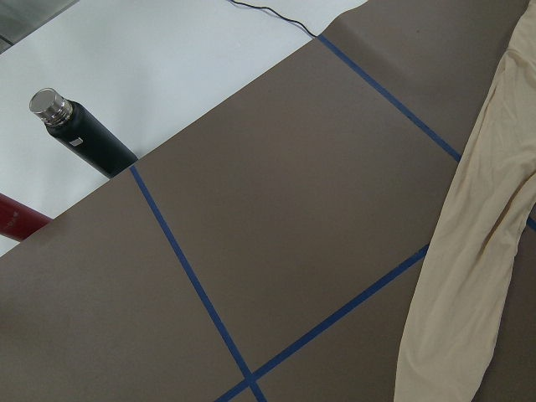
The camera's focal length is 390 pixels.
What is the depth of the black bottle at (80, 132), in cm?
66.3
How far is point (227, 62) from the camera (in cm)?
85.9
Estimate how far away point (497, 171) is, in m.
0.520
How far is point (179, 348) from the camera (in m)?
0.529
